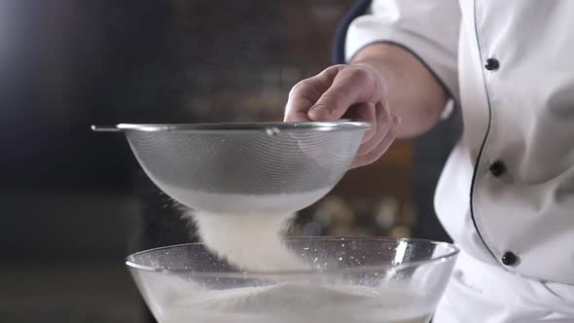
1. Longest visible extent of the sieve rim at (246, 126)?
20.2 cm
